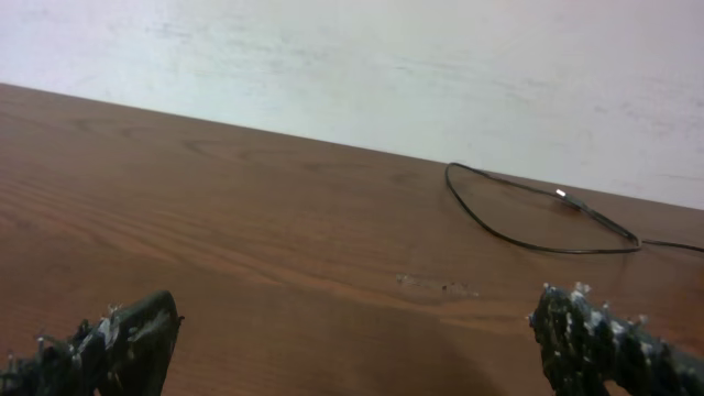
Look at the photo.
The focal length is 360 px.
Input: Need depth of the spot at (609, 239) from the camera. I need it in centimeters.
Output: 45.8 centimeters
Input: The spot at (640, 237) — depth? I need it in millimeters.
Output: 471 millimeters
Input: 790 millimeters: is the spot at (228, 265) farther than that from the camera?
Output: No
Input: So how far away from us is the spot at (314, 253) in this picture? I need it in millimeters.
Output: 373 millimeters
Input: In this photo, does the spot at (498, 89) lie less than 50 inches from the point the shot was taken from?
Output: Yes
